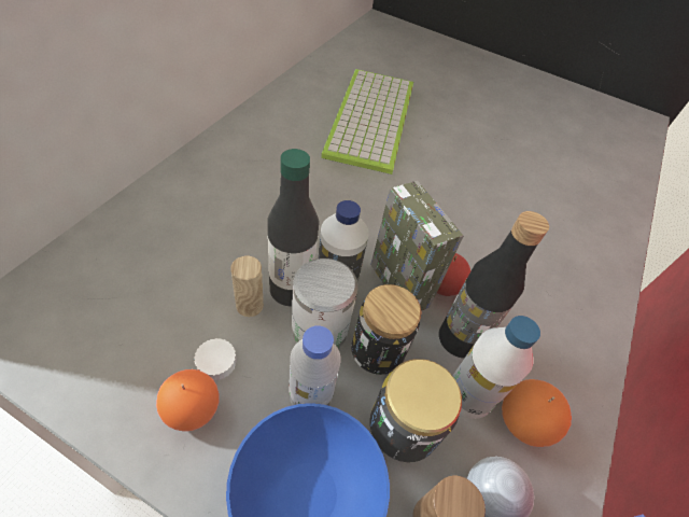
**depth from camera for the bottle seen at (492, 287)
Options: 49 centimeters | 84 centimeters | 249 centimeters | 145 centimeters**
49 centimeters

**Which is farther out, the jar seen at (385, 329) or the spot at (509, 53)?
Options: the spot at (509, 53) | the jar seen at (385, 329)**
the spot at (509, 53)

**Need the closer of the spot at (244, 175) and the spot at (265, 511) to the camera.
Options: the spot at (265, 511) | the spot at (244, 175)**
the spot at (265, 511)

